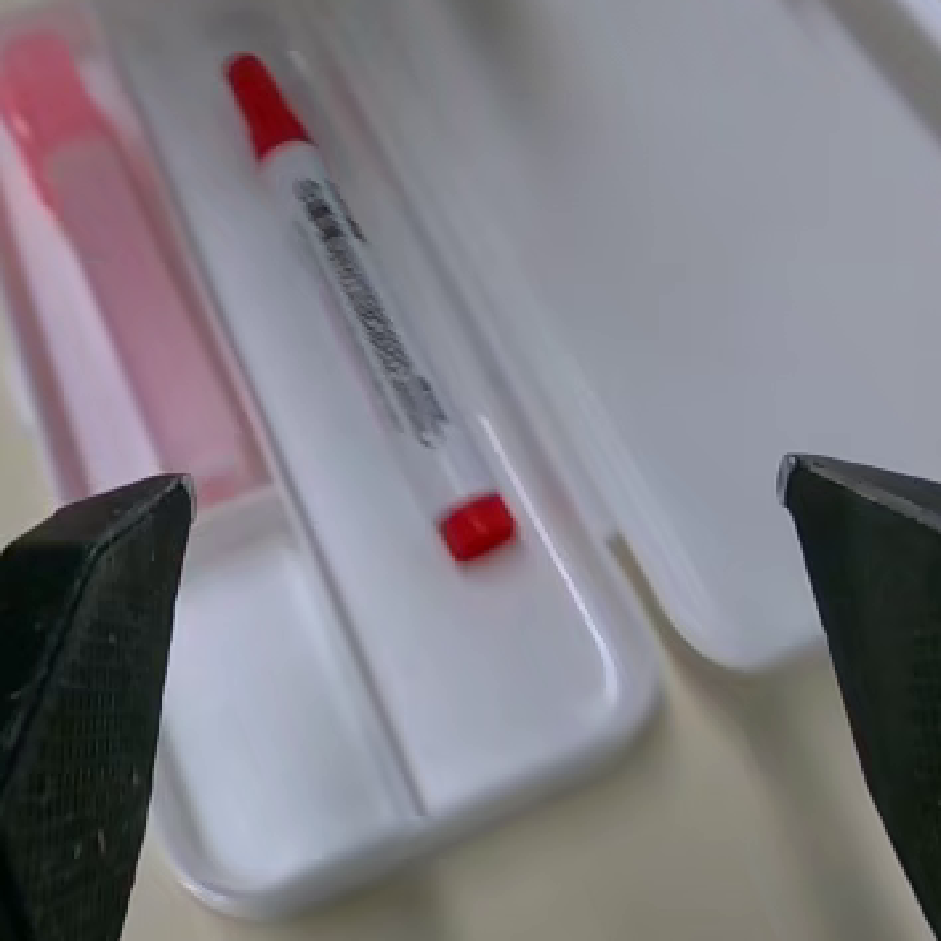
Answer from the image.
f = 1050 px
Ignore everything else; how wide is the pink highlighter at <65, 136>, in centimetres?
Approximately 2.0 cm
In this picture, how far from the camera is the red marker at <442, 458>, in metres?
Approximately 0.198 m
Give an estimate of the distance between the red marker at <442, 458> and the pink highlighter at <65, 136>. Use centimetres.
Approximately 10.8 cm
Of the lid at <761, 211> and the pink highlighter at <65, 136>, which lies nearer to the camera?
The lid
